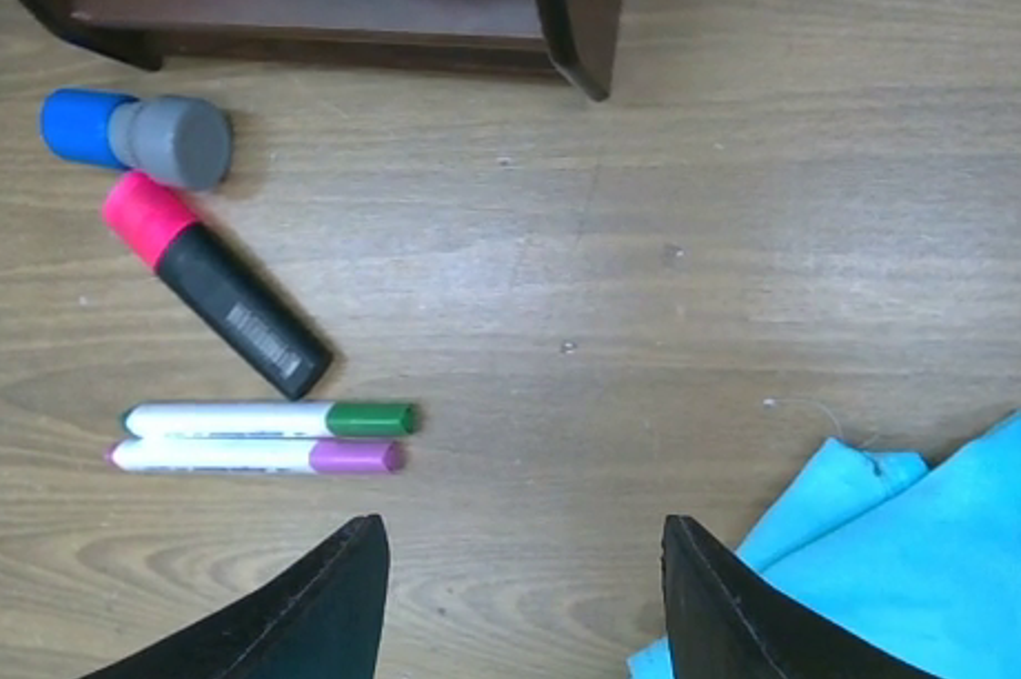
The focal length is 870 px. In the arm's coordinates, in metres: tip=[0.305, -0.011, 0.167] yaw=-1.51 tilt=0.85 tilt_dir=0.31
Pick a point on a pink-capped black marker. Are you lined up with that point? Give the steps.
Pink-capped black marker: pixel (143, 211)
Going straight down, the gripper lands at: (660, 451)
Error right in the image ≈ -0.190 m
Error up in the image ≈ 0.089 m
Image right, in the arm's axes = (cos(yaw), sin(yaw)) = (cos(-1.51), sin(-1.51)) = (0.061, -0.998)
Image up, in the arm's axes = (-sin(yaw), cos(yaw)) = (0.998, 0.061)
Move = error right × image right + error up × image up = -0.190 × (0.061, -0.998) + 0.089 × (0.998, 0.061) = (0.077, 0.195) m
Goal = tip + move = (0.305, -0.011) + (0.077, 0.195) = (0.382, 0.184) m
Length of the move = √(0.077² + 0.195²) = 0.210 m
Lined up (within 0.02 m)? 0.210 ≥ 0.02, so no
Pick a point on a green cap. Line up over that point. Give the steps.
Green cap: pixel (351, 418)
Going straight down, the gripper lands at: (660, 451)
Error right in the image ≈ -0.110 m
Error up in the image ≈ 0.012 m
Image right, in the arm's axes = (cos(yaw), sin(yaw)) = (cos(-1.51), sin(-1.51)) = (0.061, -0.998)
Image up, in the arm's axes = (-sin(yaw), cos(yaw)) = (0.998, 0.061)
Move = error right × image right + error up × image up = -0.110 × (0.061, -0.998) + 0.012 × (0.998, 0.061) = (0.005, 0.111) m
Goal = tip + move = (0.305, -0.011) + (0.005, 0.111) = (0.310, 0.100) m
Length of the move = √(0.005² + 0.111²) = 0.111 m
Lined up already (within 0.02 m)? 0.111 ≥ 0.02, so no
